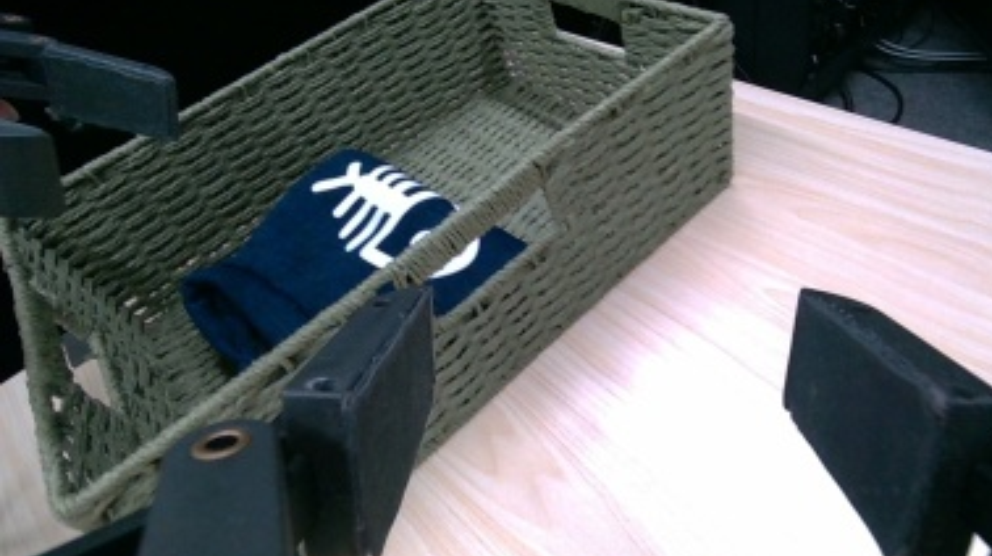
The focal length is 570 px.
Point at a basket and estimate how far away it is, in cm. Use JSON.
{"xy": [534, 103], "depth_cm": 51.8}
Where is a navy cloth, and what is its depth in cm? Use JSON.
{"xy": [358, 208], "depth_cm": 39.0}
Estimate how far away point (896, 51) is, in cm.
153.3
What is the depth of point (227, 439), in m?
0.064
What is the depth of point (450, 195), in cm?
45.5
